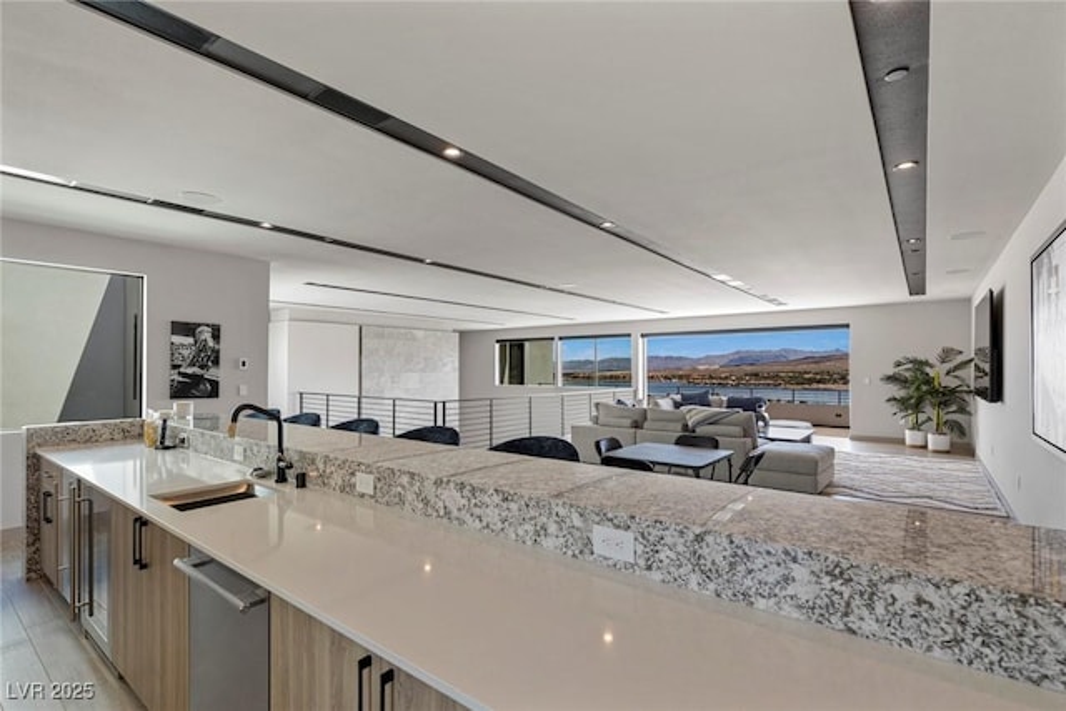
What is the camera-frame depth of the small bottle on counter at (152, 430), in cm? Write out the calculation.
Edges: (152, 409), (150, 447)
True size across the line of sight ≈ 25.5 cm
Size in pixels = √((152 − 150)² + (447 − 409)²) = 38 px
Focal length ≈ 530 px
Distance = focal length × true size ÷ size in pixels = 530 × 25.5 ÷ 38 = 355.7 cm
